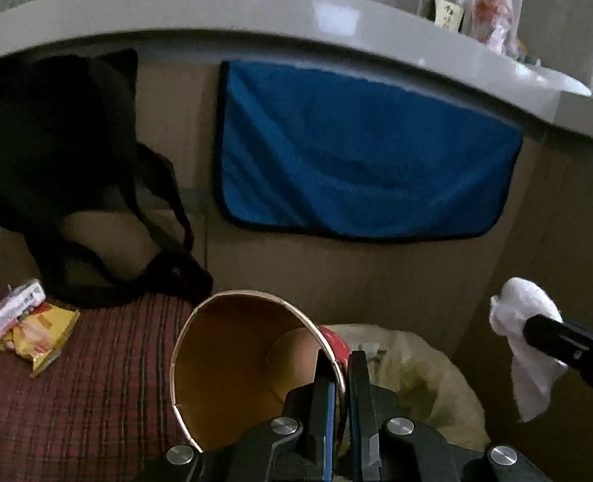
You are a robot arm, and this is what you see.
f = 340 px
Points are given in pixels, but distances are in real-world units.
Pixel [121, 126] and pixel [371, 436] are 27.2 cm apart.
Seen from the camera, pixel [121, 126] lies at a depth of 23.6 cm.
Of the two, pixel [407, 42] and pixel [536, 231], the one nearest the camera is pixel [407, 42].
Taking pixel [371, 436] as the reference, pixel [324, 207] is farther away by 27.8 cm.
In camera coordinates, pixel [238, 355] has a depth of 13.3 cm.
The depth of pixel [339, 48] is 28.6 cm.
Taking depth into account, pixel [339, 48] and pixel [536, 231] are 34.8 cm apart.
